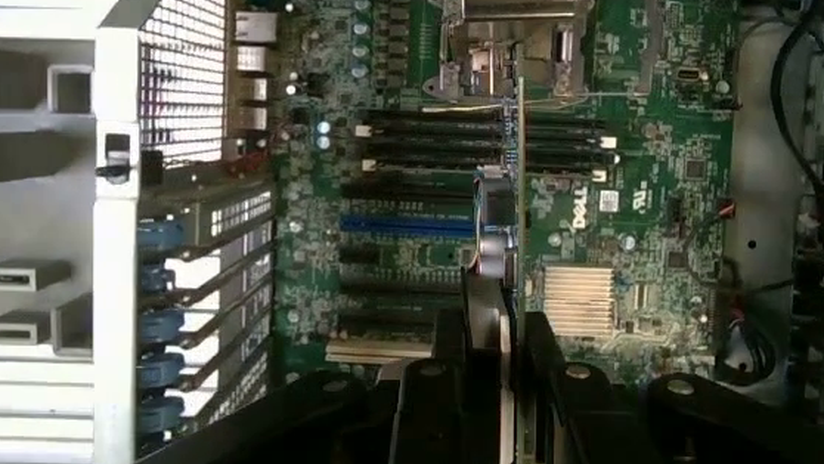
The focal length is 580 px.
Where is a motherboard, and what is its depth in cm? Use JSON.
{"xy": [395, 98], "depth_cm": 36.4}
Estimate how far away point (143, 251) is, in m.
0.248
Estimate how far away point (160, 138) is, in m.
0.252
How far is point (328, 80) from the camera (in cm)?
36.4
